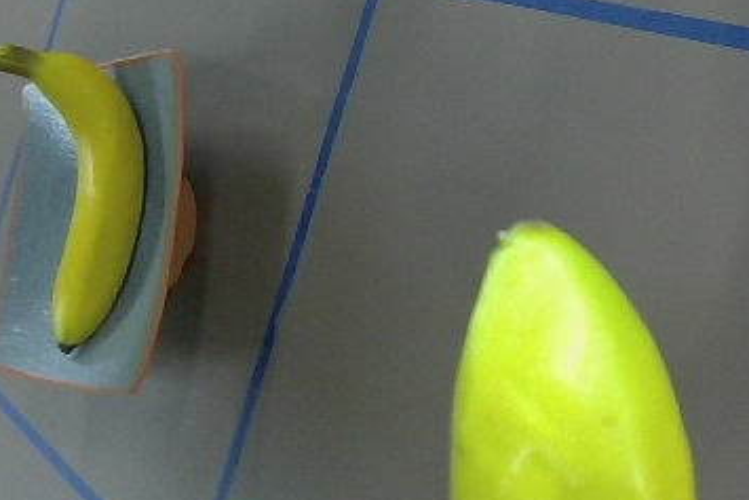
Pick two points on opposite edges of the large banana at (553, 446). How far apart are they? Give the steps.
Physical size ≈ 3.5 cm
Edges: (453, 451), (687, 441)
Size in pixels = sqrt((687 - 453)^2 + (451 - 441)^2) = 234 px
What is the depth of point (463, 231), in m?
0.498
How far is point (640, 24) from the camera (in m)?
0.451
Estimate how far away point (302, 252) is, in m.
0.576
